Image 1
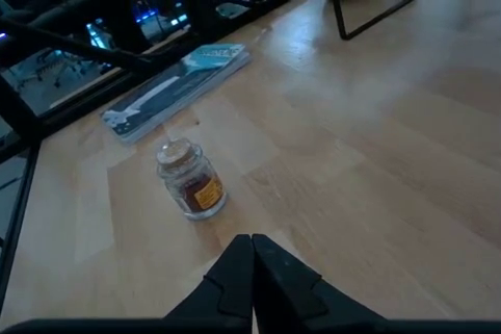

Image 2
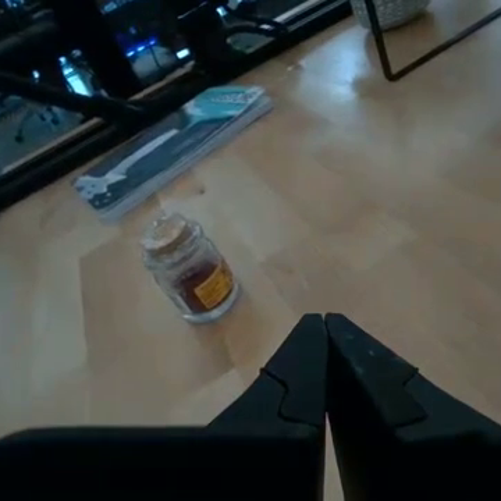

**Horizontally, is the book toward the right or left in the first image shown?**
Left

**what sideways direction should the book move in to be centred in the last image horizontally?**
Right

